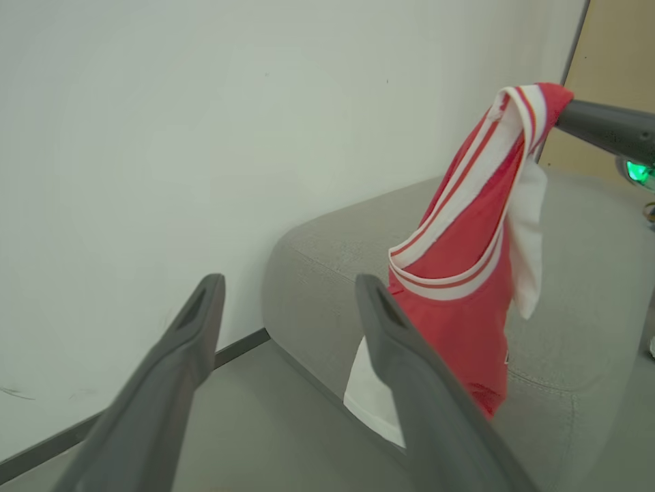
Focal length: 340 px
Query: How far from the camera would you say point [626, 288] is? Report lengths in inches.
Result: 21 in
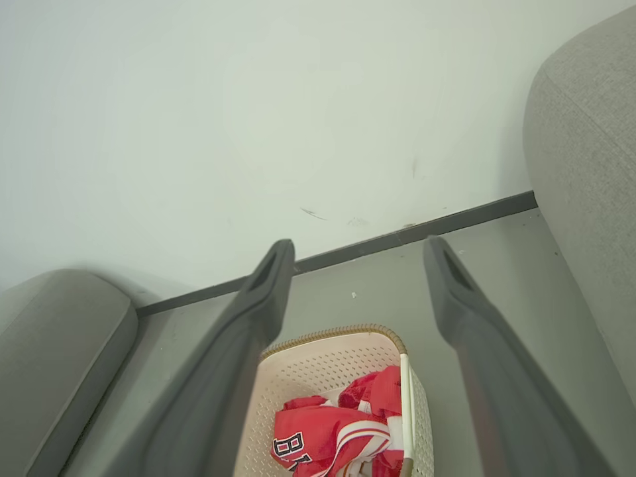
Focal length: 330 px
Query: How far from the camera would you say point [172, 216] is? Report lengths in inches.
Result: 33 in
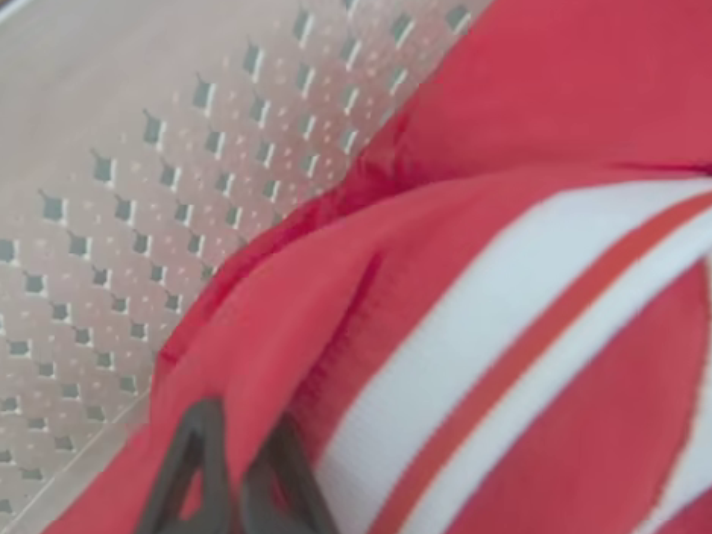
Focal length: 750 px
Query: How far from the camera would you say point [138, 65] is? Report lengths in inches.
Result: 5 in
